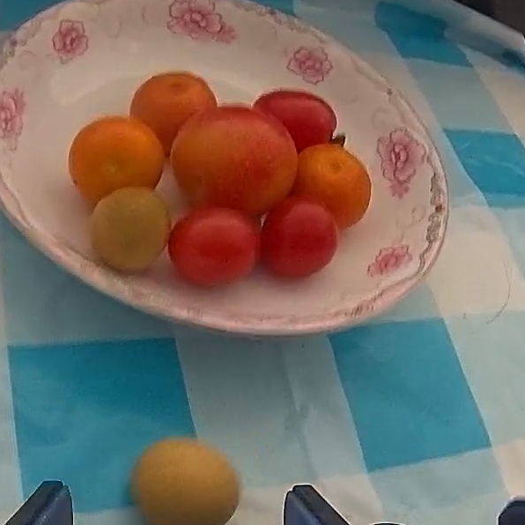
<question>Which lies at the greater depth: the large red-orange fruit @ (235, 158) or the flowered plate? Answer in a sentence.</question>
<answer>Seen from the camera, of the large red-orange fruit @ (235, 158) and the flowered plate the further one is the flowered plate.</answer>
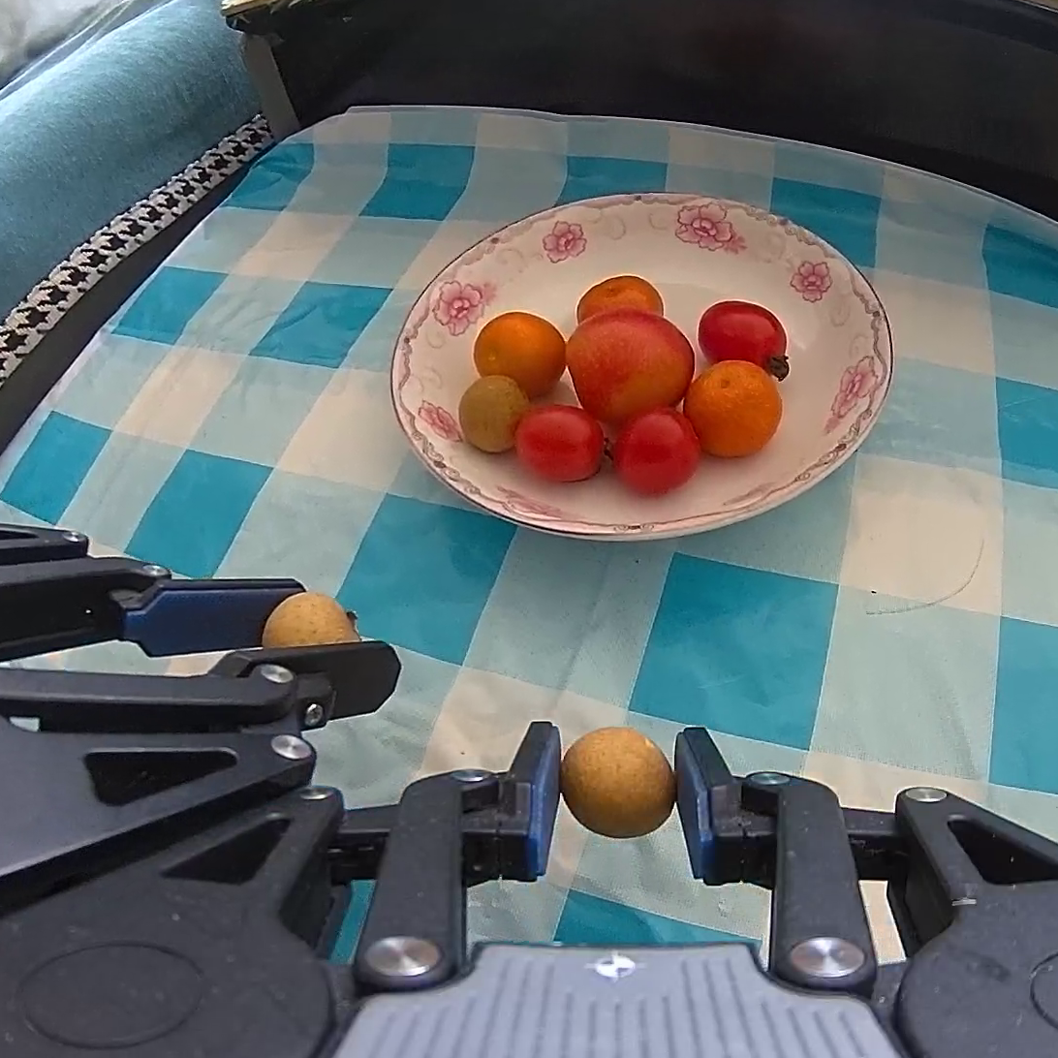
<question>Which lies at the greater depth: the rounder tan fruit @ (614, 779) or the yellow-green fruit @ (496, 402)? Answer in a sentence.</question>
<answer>Seen from the camera, of the rounder tan fruit @ (614, 779) and the yellow-green fruit @ (496, 402) the further one is the yellow-green fruit.</answer>
